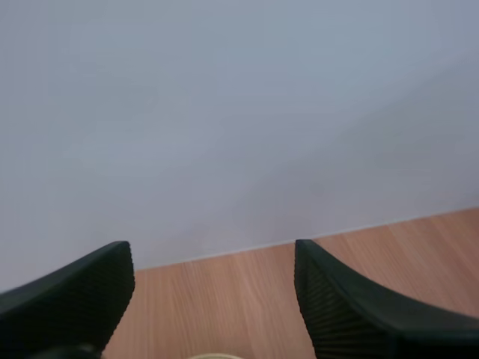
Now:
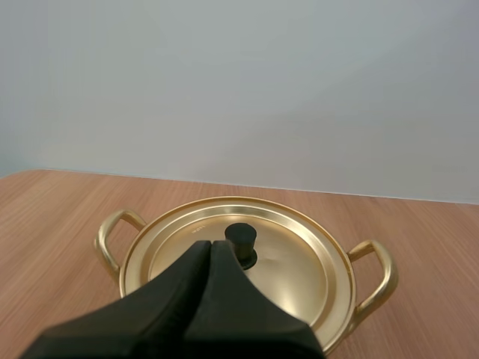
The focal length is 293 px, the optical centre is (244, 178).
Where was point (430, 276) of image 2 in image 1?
hidden
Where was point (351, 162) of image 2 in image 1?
[293, 223]
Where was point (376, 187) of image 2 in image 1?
[318, 231]
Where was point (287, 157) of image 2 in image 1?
[228, 234]
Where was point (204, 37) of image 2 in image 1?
[101, 174]
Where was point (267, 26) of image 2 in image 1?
[178, 152]
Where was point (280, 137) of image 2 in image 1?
[218, 225]
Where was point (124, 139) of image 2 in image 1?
[42, 262]
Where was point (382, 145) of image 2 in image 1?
[322, 207]
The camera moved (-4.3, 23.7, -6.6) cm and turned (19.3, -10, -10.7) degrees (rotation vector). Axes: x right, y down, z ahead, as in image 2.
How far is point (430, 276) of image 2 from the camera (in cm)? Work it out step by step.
Match in image 1: hidden, so can't triangulate
Depth ≈ 31.4 cm
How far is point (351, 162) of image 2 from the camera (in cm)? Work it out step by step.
Match in image 1: (293, 223)
Lens distortion: small
Corrected for the turn = (293, 223) rotated by (-19.3, 10, 10.7) degrees = (337, 355)
Parallax in y = 355 - 162 = 193 px
Pixels from centre = 355 - 178 = 177 px
Depth = (focal length × move down - pixels from centre × move ahead) / parallax = (293 × 23.7 - 177 × (-6.6)) / 193 = (6944.1 - (-1168.2)) / 193 = 8112.3 / 193 = 42.0 cm
